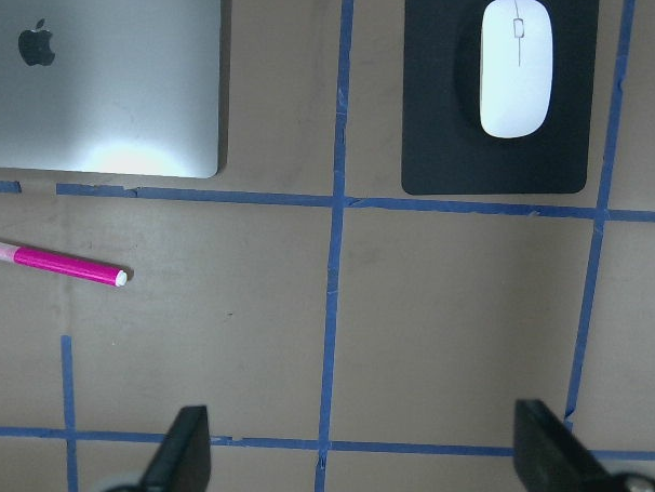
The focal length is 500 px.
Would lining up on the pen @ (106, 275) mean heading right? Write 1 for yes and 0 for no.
0
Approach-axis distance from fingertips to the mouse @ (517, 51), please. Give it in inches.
10.3 inches
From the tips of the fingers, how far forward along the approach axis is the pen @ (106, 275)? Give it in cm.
28.9 centimetres
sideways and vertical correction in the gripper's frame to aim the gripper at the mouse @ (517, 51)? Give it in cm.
right 14.6 centimetres; up 18.2 centimetres
